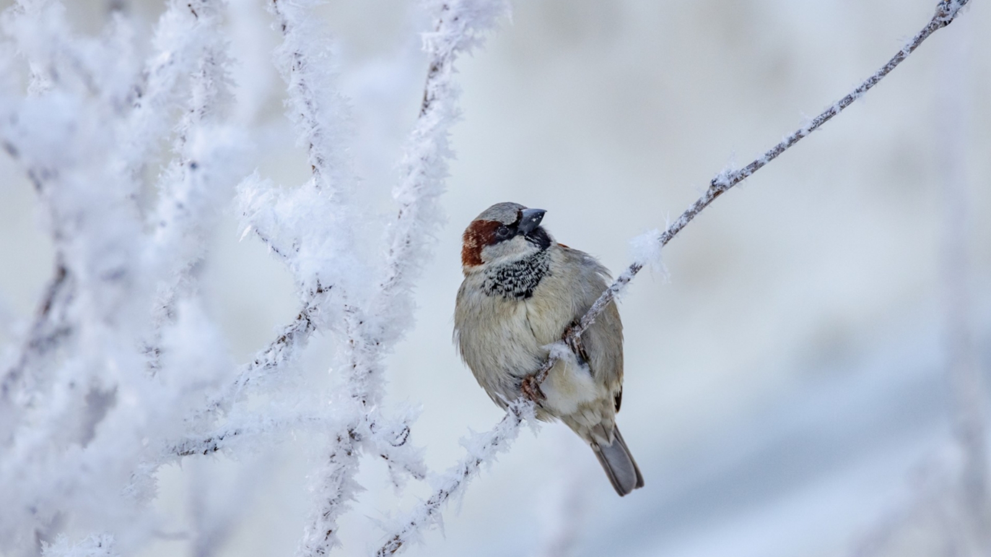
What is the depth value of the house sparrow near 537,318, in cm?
39.4
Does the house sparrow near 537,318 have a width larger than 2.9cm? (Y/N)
Y.
